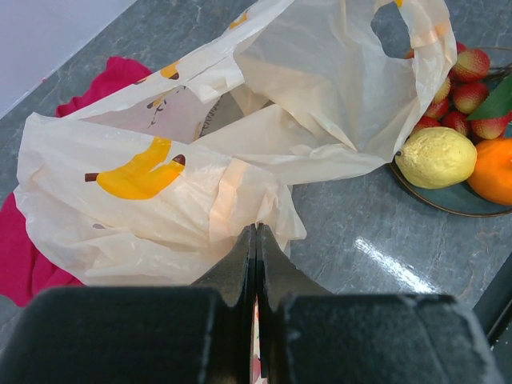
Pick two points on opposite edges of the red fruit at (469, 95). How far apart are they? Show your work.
Actual span ≈ 3.3 cm
Opposite edges: (460, 85), (479, 105)
Span in pixels = sqrt((479 - 460)^2 + (105 - 85)^2) = 28 px
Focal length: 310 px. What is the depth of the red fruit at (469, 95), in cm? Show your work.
Distance from the camera = focal length * actual span / span in pixels = 310 * 3.3 / 28 = 36.5 cm
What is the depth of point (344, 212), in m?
0.410
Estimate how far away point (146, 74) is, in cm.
49.4
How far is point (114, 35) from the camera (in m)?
0.540
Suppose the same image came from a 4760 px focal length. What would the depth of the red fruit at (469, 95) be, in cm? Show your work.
Distance from the camera = focal length * actual span / span in pixels = 4760 * 3.3 / 28 = 561.0 cm
